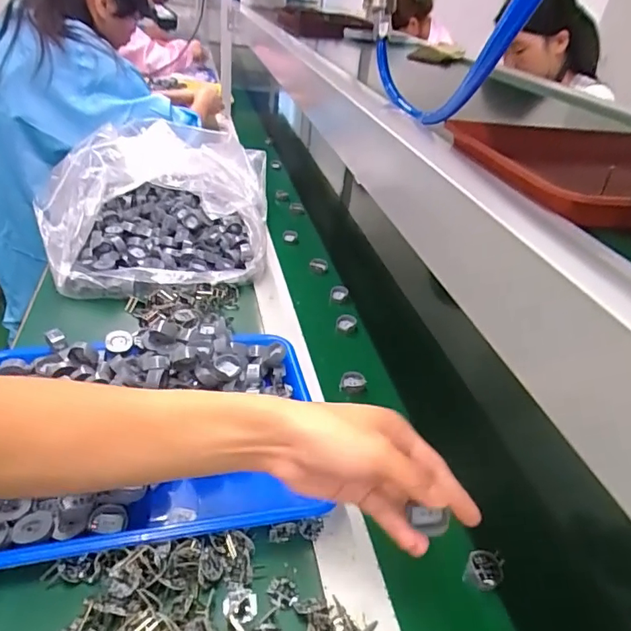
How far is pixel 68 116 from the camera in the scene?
966mm

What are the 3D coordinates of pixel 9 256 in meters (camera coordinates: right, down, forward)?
(-0.725, -0.140, 1.171)

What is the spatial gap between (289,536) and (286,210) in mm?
711

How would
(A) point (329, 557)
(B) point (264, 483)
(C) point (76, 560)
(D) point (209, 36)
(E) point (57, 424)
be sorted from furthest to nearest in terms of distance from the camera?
(D) point (209, 36) → (B) point (264, 483) → (A) point (329, 557) → (C) point (76, 560) → (E) point (57, 424)

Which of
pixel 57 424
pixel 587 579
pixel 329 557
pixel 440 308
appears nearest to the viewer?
pixel 57 424

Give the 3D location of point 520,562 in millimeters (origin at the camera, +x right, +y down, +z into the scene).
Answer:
(426, 514, 1028)

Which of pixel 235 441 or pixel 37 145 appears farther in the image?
pixel 37 145

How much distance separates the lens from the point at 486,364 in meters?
1.752

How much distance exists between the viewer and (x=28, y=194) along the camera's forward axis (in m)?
1.035

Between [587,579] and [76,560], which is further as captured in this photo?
[587,579]

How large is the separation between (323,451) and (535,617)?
934 mm

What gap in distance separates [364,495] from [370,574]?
92mm

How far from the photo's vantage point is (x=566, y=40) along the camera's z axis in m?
1.136

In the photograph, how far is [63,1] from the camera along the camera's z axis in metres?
0.949

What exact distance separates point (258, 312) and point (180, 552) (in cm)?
36.3

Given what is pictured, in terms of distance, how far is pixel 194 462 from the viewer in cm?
33.5

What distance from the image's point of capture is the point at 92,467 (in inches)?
12.78

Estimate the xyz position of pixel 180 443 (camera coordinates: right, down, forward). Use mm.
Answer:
(-90, 86, 331)

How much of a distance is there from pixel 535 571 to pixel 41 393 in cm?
103.7

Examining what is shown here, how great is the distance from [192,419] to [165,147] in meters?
0.652

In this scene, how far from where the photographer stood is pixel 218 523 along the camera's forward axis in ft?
1.280

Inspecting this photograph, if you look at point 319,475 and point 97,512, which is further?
point 97,512

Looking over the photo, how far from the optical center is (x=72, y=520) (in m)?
0.387
